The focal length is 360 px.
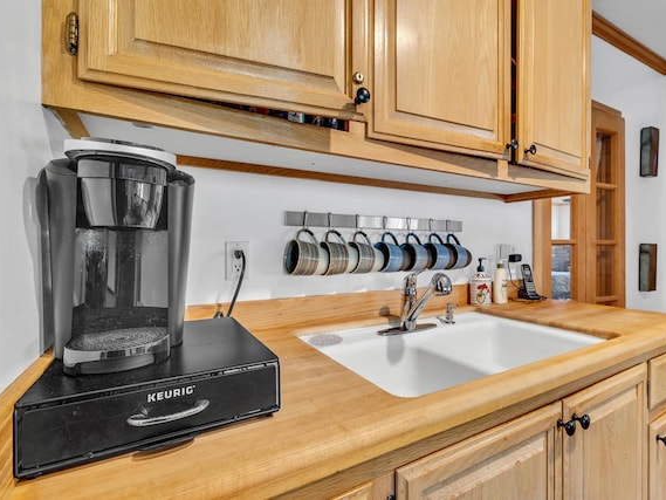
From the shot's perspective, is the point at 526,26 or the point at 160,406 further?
the point at 526,26

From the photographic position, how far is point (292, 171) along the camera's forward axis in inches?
45.4

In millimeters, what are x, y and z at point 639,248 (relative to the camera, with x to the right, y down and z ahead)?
(1953, -8, 2250)

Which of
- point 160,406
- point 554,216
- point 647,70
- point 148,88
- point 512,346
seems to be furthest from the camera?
point 647,70

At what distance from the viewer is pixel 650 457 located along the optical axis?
1052mm

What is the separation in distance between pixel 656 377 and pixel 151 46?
60.1 inches

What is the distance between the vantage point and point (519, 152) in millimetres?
1107

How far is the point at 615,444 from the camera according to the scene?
940 mm

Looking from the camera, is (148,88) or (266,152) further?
(266,152)

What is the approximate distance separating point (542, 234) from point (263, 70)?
161cm

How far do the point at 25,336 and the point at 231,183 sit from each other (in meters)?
0.67

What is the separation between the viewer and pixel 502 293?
5.09 ft

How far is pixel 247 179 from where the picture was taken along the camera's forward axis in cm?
111

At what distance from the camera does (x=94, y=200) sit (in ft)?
1.77

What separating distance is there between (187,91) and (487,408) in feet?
2.58

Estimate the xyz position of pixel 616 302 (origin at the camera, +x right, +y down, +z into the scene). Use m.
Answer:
(1.66, 0.31, 2.08)

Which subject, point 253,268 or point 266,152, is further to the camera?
point 253,268

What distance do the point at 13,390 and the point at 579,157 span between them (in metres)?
1.66

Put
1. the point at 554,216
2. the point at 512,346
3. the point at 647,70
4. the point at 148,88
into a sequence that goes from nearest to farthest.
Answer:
the point at 148,88 < the point at 512,346 < the point at 554,216 < the point at 647,70

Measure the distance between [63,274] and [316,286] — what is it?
0.74 metres

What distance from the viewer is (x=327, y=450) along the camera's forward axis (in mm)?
491

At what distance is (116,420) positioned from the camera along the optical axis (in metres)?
0.46

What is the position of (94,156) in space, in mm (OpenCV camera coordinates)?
(-345, -135, 533)
